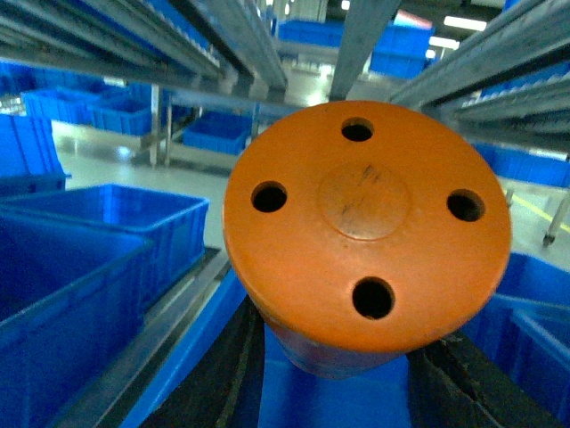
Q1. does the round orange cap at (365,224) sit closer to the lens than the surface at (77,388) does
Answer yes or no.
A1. yes

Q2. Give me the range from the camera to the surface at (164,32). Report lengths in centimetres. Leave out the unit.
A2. 53.7

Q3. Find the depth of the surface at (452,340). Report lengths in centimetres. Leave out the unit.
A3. 7.3

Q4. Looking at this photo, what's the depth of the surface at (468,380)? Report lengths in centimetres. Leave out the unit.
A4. 6.8

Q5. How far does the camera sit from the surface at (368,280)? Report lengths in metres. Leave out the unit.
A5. 0.063

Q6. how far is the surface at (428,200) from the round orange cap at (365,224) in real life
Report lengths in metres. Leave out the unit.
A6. 0.013

